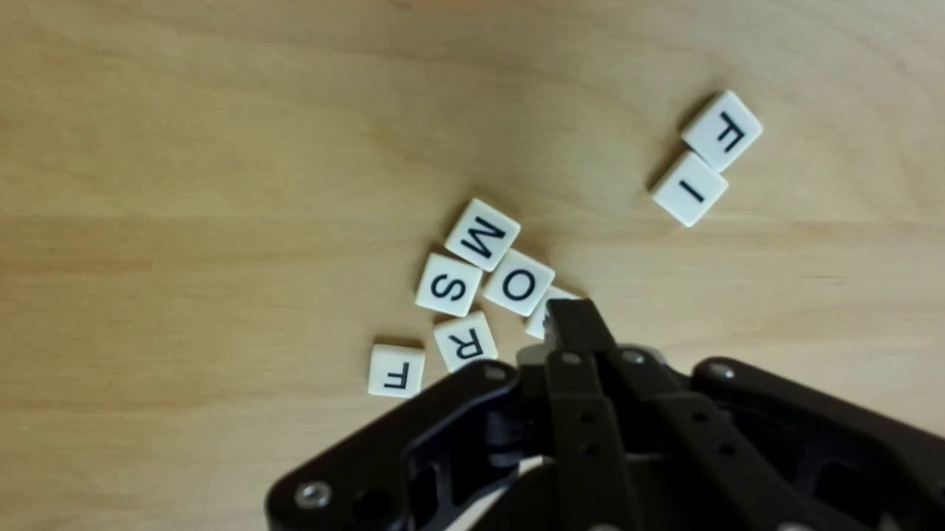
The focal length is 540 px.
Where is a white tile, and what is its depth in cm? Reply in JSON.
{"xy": [483, 233], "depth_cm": 17.0}
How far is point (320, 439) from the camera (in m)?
0.202
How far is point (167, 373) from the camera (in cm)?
18.6
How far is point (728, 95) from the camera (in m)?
0.161
